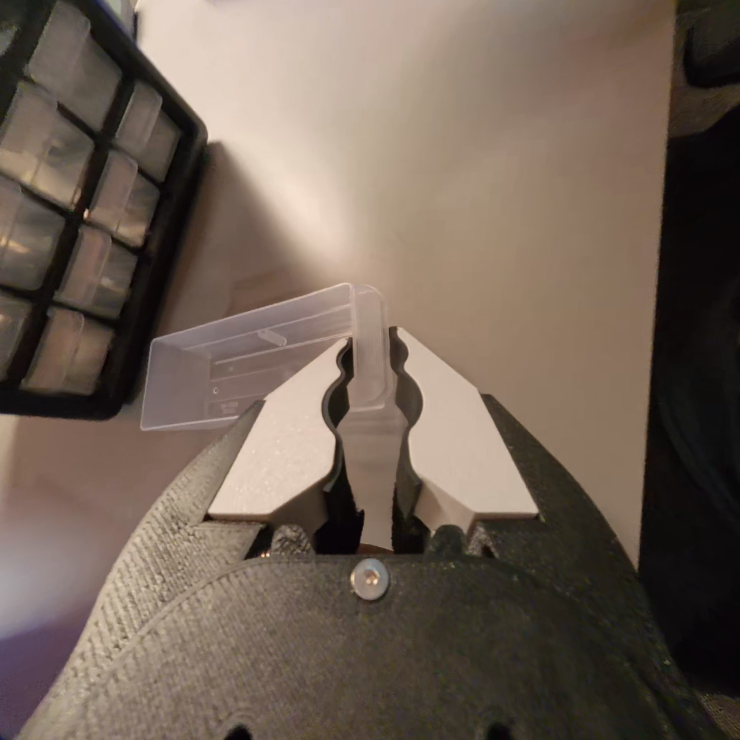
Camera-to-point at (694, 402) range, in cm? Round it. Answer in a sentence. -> I'd estimate 20 cm.
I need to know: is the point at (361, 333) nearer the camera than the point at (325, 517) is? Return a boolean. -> False
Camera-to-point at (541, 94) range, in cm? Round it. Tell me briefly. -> Somewhere near 18 cm.
